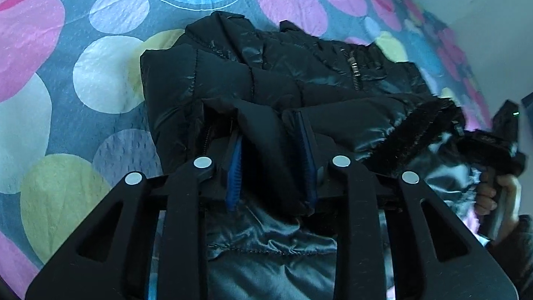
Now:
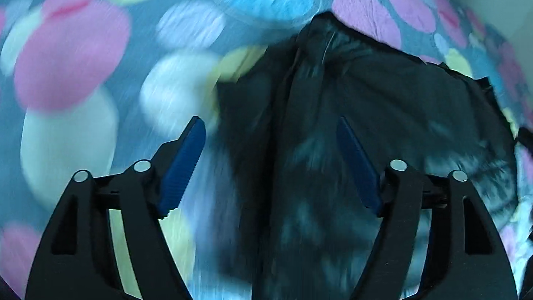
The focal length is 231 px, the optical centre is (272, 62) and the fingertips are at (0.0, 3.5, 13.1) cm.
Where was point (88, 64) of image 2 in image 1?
[27, 53]
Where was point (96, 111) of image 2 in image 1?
[33, 97]
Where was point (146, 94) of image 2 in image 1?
[77, 77]
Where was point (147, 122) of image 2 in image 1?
[77, 103]
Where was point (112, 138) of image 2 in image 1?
[47, 121]
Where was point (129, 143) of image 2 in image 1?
[61, 125]
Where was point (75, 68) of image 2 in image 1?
[16, 57]
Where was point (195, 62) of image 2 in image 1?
[121, 44]
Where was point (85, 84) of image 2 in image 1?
[25, 71]
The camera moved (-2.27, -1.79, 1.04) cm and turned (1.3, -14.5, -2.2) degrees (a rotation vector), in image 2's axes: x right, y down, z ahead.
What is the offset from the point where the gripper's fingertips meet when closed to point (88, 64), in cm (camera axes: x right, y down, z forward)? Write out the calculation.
Same point in image 1: (27, 53)
Lens distortion: too large to triangulate
Estimated depth: about 18.1 cm
Right of the camera: about -19.0 cm
Down from the camera: about 0.2 cm
From the fingertips = (right, down, depth) - fingertips = (-19.0, 0.2, 18.1) - (0.0, 3.5, 13.1) = (-19.0, -3.3, 5.0) cm
Would closing now pinch that exact spot? no
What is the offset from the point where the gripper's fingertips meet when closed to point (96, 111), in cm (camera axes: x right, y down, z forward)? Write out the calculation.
Same point in image 1: (33, 97)
Lens distortion: too large to triangulate
Estimated depth: about 15.8 cm
Right of the camera: about -15.7 cm
Down from the camera: about 4.4 cm
From the fingertips = (right, down, depth) - fingertips = (-15.7, 4.4, 15.8) - (0.0, 3.5, 13.1) = (-15.7, 0.9, 2.7) cm
Would closing now pinch that exact spot? no
